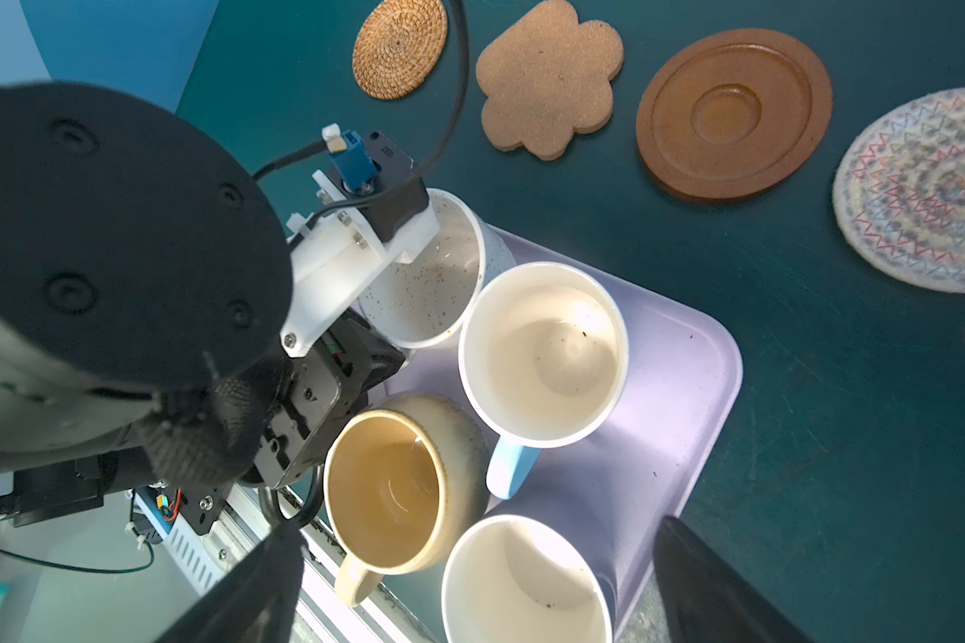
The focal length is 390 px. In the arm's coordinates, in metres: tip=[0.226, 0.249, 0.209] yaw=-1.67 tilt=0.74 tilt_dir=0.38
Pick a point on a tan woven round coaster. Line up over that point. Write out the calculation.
Tan woven round coaster: at (403, 34)
Spot straight below the gripper: (575, 443)
Gap right in the image ≈ -0.143 m
Gap up in the image ≈ 0.356 m
Image right, in the arm's axes = (cos(yaw), sin(yaw)) = (cos(-1.67), sin(-1.67)) = (-0.099, -0.995)
Image up, in the arm's axes = (-sin(yaw), cos(yaw)) = (0.995, -0.099)
Move = gap right · image right + gap up · image up = -0.143 · (-0.099, -0.995) + 0.356 · (0.995, -0.099) = (0.368, 0.107) m
New position = tip + move = (0.226, 0.249) + (0.368, 0.107) = (0.594, 0.356) m
Distance to move = √(0.368² + 0.107²) = 0.383 m
Already lined up (within 0.02 m)? 0.383 ≥ 0.02, so no
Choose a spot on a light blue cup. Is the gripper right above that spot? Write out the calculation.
Light blue cup: at (545, 307)
Spot straight below the gripper: (575, 443)
Gap right in the image ≈ -0.006 m
Gap up in the image ≈ 0.082 m
Image right, in the arm's axes = (cos(yaw), sin(yaw)) = (cos(-1.67), sin(-1.67)) = (-0.099, -0.995)
Image up, in the arm's axes = (-sin(yaw), cos(yaw)) = (0.995, -0.099)
Move = gap right · image right + gap up · image up = -0.006 · (-0.099, -0.995) + 0.082 · (0.995, -0.099) = (0.082, -0.002) m
New position = tip + move = (0.226, 0.249) + (0.082, -0.002) = (0.308, 0.247) m
Distance to move = √(0.082² + (-0.002)²) = 0.082 m
Lined up (within 0.02 m)? 0.082 ≥ 0.02, so no
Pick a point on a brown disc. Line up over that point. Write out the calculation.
Brown disc: at (734, 114)
Spot straight below the gripper: (575, 443)
Gap right in the image ≈ 0.115 m
Gap up in the image ≈ 0.201 m
Image right, in the arm's axes = (cos(yaw), sin(yaw)) = (cos(-1.67), sin(-1.67)) = (-0.099, -0.995)
Image up, in the arm's axes = (-sin(yaw), cos(yaw)) = (0.995, -0.099)
Move = gap right · image right + gap up · image up = 0.115 · (-0.099, -0.995) + 0.201 · (0.995, -0.099) = (0.189, -0.134) m
New position = tip + move = (0.226, 0.249) + (0.189, -0.134) = (0.415, 0.115) m
Distance to move = √(0.189² + (-0.134)²) = 0.232 m
Already lined up (within 0.02 m)? 0.232 ≥ 0.02, so no
